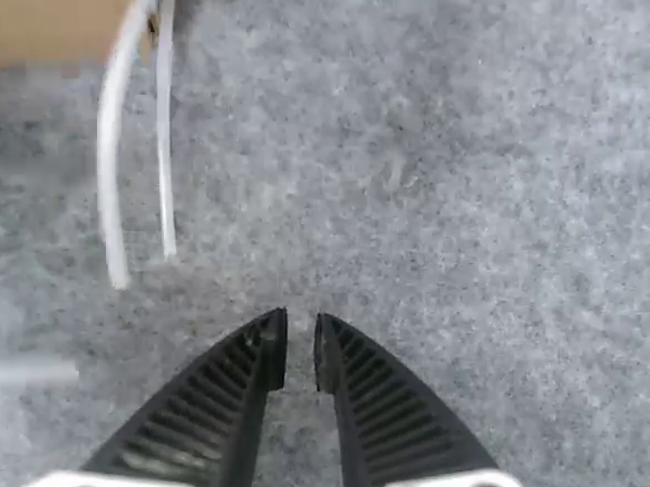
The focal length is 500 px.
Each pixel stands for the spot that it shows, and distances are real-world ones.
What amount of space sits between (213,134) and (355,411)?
3.32 inches

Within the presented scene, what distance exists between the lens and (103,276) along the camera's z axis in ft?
0.436

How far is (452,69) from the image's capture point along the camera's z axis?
14.9 centimetres

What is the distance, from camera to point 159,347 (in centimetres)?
13.3

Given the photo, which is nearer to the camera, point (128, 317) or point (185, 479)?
point (185, 479)

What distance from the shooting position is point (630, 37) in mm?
157

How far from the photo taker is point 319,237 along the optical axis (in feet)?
0.460

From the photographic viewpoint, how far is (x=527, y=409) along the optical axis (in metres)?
0.143

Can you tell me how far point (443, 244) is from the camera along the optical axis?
0.473ft

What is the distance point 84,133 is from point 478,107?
0.111m

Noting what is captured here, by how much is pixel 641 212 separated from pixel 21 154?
0.177 m

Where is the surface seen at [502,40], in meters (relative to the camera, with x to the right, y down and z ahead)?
(0.054, -0.061, 0.152)

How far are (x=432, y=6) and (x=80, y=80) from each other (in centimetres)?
10.1

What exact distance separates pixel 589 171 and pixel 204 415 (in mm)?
130

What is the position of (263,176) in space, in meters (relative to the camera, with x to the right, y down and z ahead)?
(-0.017, -0.019, 0.140)

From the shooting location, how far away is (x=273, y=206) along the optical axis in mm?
139

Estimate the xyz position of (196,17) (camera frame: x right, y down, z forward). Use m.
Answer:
(-0.035, -0.063, 0.142)

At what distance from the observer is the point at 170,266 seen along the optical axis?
135mm

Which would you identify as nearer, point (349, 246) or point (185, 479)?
point (185, 479)

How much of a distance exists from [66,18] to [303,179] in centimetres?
7.0

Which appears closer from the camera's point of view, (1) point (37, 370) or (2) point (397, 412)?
(2) point (397, 412)
